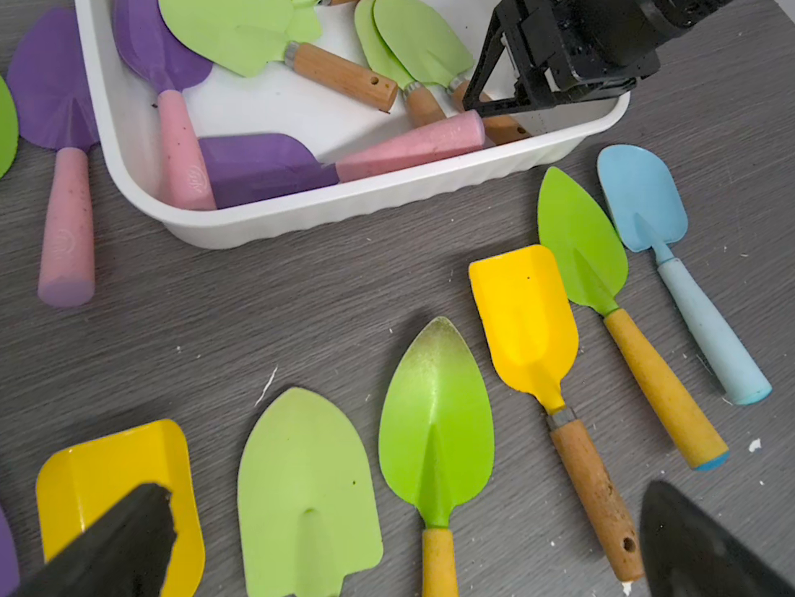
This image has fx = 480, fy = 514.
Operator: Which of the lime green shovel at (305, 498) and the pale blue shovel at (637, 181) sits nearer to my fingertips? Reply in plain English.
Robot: For the lime green shovel at (305, 498) versus the pale blue shovel at (637, 181), the item nearer the tool tip is the lime green shovel.
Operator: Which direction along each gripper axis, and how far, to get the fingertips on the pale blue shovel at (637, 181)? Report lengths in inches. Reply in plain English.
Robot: In the tool frame, the offset from the fingertips to the pale blue shovel at (637, 181) is 8.1 in right, 2.2 in down and 12.7 in forward.
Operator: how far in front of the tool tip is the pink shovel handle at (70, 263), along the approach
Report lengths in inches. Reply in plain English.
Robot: Along the tool axis, the pink shovel handle at (70, 263) sits beyond the tool tip by 6.5 in.
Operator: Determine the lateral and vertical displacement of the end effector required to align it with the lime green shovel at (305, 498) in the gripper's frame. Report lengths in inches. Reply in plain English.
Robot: To center the lime green shovel at (305, 498) on the tool axis, the gripper moves 1.9 in left and 6.0 in down.
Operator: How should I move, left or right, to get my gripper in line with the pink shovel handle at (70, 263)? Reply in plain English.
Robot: To line up with the pink shovel handle at (70, 263), the gripper must shift left.
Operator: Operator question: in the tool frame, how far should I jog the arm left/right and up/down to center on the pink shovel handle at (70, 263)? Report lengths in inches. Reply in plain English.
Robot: The sideways and vertical offset from the gripper's axis to the pink shovel handle at (70, 263) is 6.9 in left and 1.6 in down.
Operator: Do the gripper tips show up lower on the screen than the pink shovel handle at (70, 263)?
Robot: Yes.
